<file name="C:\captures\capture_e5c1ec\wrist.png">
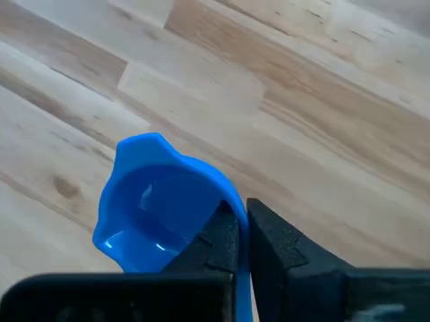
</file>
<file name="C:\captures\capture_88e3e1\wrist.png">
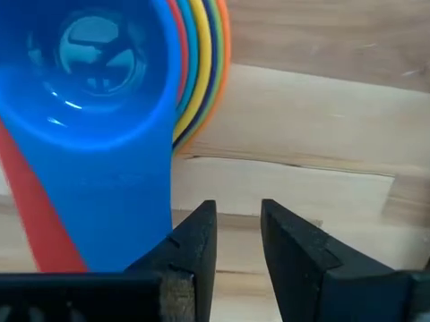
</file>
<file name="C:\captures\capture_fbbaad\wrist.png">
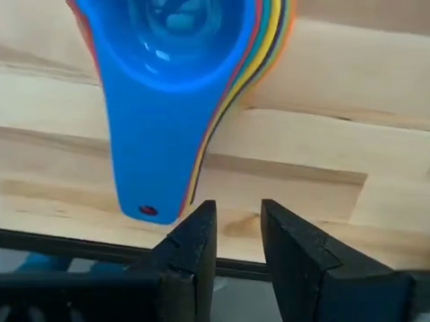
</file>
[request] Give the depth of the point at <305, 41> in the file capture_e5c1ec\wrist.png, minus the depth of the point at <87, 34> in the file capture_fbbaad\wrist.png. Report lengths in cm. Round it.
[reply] 16 cm
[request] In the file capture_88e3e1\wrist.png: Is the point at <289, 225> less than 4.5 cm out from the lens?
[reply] no
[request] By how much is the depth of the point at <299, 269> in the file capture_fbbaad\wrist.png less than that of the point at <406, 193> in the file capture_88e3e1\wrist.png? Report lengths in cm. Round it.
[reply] 12 cm
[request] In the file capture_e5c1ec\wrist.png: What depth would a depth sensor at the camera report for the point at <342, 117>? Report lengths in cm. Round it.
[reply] approx. 26 cm
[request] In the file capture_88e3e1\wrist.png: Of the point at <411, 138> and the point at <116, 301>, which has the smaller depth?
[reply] the point at <116, 301>
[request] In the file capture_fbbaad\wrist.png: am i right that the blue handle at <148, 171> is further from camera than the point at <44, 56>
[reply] no
